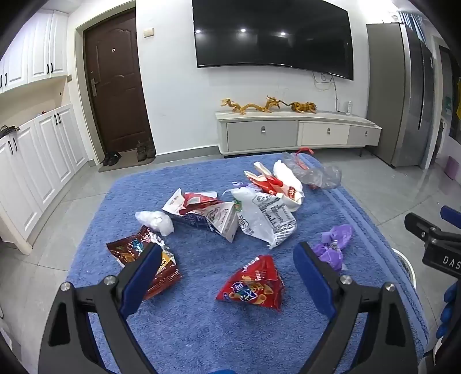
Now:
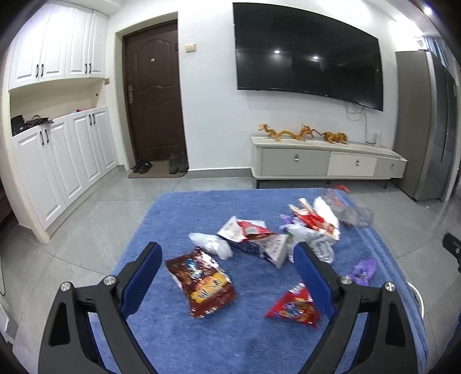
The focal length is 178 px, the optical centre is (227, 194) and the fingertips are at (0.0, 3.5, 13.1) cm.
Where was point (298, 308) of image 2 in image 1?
[251, 288]
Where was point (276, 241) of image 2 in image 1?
[224, 211]
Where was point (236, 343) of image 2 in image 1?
[185, 332]
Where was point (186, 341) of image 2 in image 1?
[135, 329]
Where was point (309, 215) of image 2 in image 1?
[267, 181]
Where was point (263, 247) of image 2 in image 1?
[210, 218]
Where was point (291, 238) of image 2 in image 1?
[238, 205]
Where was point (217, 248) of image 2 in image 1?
[159, 224]
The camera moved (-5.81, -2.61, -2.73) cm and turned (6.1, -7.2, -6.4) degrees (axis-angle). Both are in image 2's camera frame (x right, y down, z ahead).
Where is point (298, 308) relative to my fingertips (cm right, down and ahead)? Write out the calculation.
Same point in image 1: (251, 288)
Lens distortion: too large to triangulate
Depth by eye: about 17.7 cm
Right of the camera: about 8.9 cm
Down from the camera: about 14.4 cm
Offset = (right, down, depth) - fingertips = (8.9, 14.4, 17.7) - (0.0, 3.5, 13.1) = (8.9, 10.9, 4.6) cm
Between the fingers? no
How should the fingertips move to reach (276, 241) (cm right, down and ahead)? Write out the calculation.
Same point in image 1: (224, 211)
Lens distortion: too large to triangulate
Depth by eye: about 26.8 cm
Right of the camera: about 7.8 cm
Down from the camera: about 7.5 cm
Offset = (right, down, depth) - fingertips = (7.8, 7.5, 26.8) - (0.0, 3.5, 13.1) = (7.8, 4.0, 13.7) cm
Between the fingers? no
